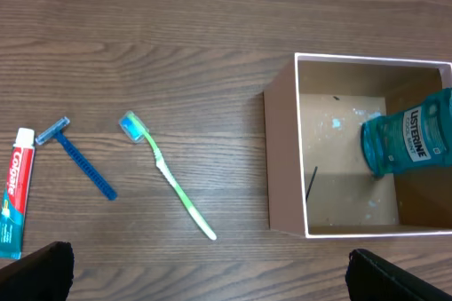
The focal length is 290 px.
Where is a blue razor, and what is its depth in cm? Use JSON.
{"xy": [52, 132], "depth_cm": 33.6}
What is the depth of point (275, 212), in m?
0.340
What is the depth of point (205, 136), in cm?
37.4
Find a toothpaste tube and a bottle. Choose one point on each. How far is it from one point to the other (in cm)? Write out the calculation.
Toothpaste tube: at (7, 246), depth ≈ 31.3 cm
Bottle: at (435, 133), depth ≈ 28.9 cm
Difference in the image plane ≈ 46.6 cm
Depth difference = 31.3 - 28.9 = 2.4 cm
Straight-line distance = √(difference in the image plane² + depth difference²) = √(46.6² + 2.4²) = 46.7 cm
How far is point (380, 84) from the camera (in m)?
0.371
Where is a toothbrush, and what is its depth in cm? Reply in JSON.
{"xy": [131, 124], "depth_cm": 35.3}
